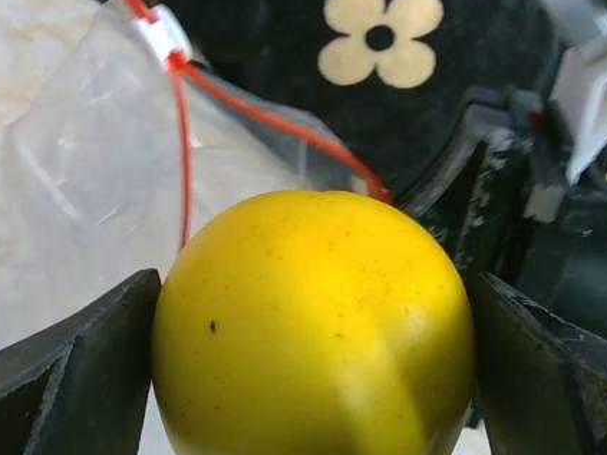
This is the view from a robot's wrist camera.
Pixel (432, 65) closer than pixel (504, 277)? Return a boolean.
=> false
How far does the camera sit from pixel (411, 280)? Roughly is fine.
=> 0.11 m
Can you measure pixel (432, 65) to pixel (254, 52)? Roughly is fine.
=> 0.15 m
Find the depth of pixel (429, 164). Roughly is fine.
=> 0.18 m
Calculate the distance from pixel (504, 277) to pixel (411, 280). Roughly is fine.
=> 0.06 m
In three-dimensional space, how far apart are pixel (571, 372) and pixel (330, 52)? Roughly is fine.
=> 0.42 m
